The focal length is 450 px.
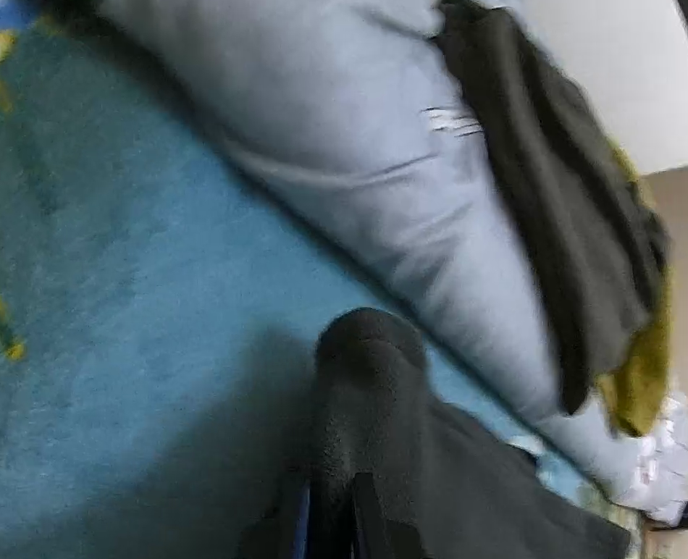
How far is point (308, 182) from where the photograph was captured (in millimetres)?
207

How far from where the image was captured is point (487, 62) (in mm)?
331

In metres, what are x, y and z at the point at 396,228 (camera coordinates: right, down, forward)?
(0.027, -0.027, 0.229)

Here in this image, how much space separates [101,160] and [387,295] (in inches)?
6.54

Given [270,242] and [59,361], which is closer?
[59,361]

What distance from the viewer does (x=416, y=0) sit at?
0.24 metres

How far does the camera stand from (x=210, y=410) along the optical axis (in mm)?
156

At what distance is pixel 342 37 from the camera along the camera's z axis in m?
0.19

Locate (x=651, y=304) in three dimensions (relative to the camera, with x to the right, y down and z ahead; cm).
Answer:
(33.5, 1.1, 40.4)

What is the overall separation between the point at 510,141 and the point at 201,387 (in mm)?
288

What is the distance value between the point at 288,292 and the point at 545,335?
231mm

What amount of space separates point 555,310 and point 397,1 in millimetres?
254

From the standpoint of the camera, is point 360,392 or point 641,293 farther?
point 641,293

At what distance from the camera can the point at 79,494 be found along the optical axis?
0.363 ft

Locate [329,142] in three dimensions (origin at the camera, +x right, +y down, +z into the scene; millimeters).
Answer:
(-6, -65, 202)

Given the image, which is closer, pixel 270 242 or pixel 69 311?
pixel 69 311

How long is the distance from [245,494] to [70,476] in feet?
0.23

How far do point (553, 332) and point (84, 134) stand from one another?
1.126 ft

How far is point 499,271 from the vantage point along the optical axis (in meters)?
0.29

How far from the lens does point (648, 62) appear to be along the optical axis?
110.9 cm

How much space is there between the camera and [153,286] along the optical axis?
0.15m

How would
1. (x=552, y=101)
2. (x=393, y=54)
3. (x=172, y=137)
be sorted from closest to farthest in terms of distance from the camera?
(x=172, y=137)
(x=393, y=54)
(x=552, y=101)

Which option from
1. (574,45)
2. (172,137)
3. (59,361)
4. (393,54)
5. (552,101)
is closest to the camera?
(59,361)
